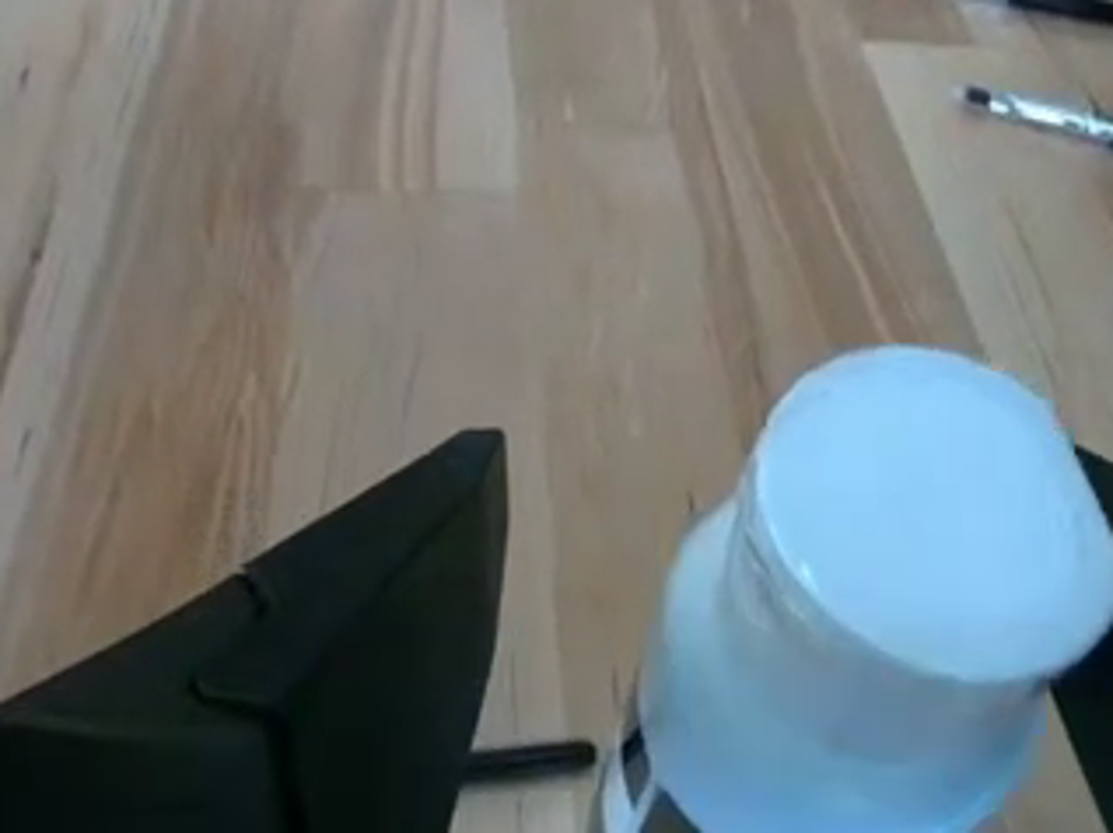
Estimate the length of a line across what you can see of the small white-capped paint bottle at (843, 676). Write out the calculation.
Physical span ≈ 3.3 cm
Edges: (668, 575), (1020, 778)
Apparent span = √((1020 - 668)² + (778 - 575)²) = 406 px
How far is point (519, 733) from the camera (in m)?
0.162
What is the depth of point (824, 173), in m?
0.250
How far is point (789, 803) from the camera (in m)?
0.088
